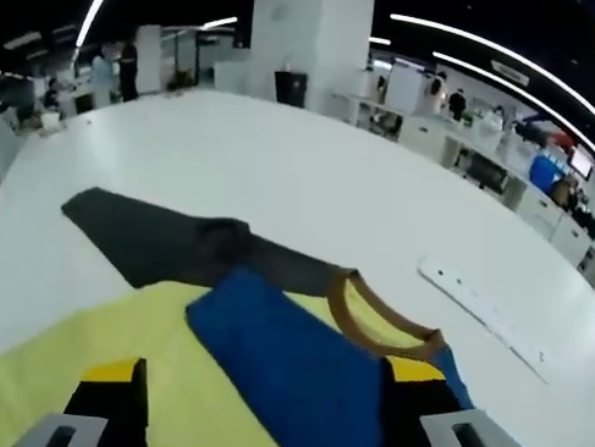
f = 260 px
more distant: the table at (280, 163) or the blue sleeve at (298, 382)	the table
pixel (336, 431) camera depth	14.2 cm
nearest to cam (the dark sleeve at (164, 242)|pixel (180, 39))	the dark sleeve at (164, 242)
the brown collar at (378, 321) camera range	23.6 cm
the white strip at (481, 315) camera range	26.4 cm
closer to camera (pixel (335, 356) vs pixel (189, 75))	pixel (335, 356)
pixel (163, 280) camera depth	23.7 cm
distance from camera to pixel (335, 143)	71.2 cm
